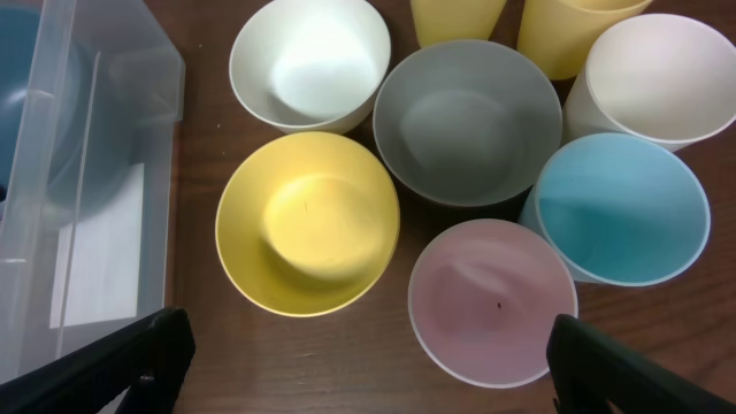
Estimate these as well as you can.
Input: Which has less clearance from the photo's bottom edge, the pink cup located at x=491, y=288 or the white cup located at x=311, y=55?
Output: The pink cup.
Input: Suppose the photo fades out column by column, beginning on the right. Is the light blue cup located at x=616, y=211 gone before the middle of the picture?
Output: Yes.
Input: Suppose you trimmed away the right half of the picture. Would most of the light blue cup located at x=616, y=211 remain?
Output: No.
